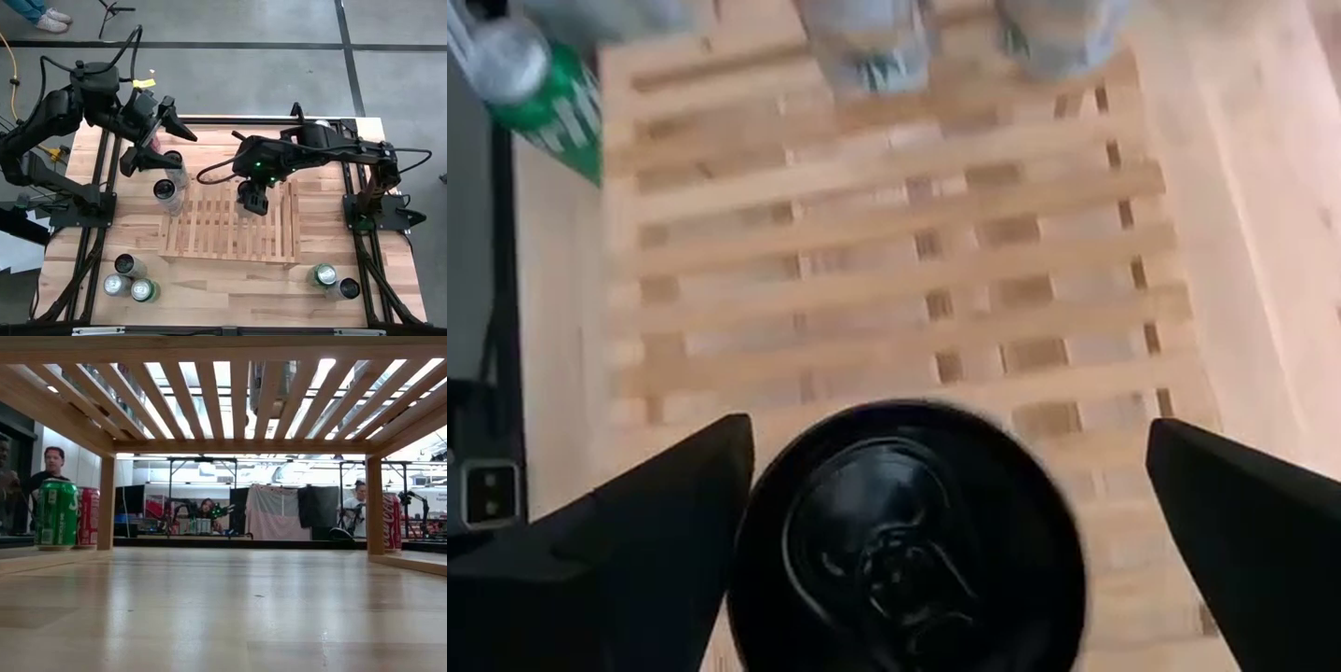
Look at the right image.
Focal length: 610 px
the dark can seen at (908,540) less than 10 mm from the end effector fingertips
(Y/N)
N

